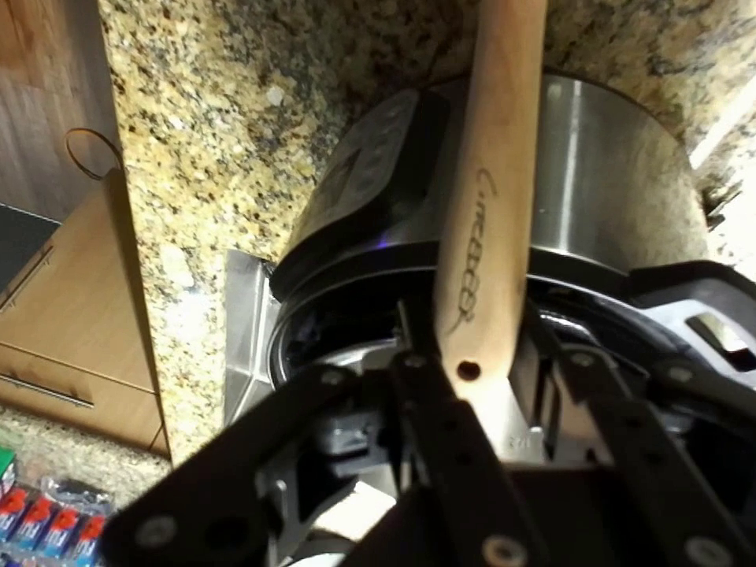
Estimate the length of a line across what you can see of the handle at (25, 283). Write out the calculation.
Actual size ≈ 19.4 cm
Opposite edges: (0, 314), (53, 249)
Size in pixels = √((53 - 0)² + (314 - 249)²) = 84 px
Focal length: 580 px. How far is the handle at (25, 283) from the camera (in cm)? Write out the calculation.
Distance from the camera = focal length · actual size / size in pixels = 580 · 19.4 / 84 = 134.0 cm
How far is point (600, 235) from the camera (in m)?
0.24
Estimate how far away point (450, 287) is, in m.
0.15
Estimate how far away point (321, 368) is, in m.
0.12
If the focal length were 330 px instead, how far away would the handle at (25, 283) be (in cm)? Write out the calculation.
Distance from the camera = focal length · actual size / size in pixels = 330 · 19.4 / 84 = 76.2 cm
